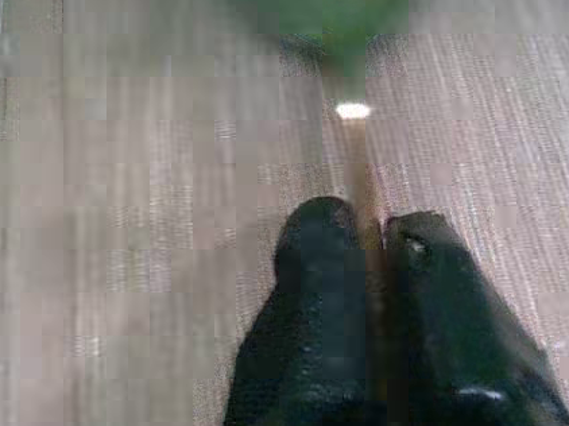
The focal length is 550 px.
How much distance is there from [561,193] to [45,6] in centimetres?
13.7

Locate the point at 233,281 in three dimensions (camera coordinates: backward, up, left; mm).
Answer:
(-120, -14, 11)

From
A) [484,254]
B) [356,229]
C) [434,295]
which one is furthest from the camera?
[484,254]

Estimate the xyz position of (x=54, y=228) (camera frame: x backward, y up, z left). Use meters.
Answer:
(-0.126, -0.003, 0.051)

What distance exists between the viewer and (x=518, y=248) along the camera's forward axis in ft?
0.38

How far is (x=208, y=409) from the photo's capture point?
114mm

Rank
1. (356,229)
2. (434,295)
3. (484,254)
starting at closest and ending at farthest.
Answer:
1. (434,295)
2. (356,229)
3. (484,254)

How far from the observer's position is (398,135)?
0.12m

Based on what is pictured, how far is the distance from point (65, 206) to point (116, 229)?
1.3 centimetres

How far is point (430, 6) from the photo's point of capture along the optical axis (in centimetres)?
13.3

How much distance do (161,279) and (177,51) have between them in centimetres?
5.5

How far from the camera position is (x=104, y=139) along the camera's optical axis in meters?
0.13

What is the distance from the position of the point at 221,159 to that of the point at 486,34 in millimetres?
72

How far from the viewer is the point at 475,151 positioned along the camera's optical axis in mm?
123

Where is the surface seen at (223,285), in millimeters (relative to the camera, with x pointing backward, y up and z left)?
(-120, -15, 13)

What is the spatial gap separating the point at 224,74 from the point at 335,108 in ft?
0.09

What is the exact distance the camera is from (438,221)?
0.302 ft

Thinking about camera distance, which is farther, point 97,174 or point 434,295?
point 97,174

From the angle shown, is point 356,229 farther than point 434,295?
Yes

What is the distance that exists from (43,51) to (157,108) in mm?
35

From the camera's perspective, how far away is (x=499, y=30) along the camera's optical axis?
13.2 cm

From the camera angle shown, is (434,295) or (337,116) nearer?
(434,295)

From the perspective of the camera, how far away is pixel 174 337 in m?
0.12
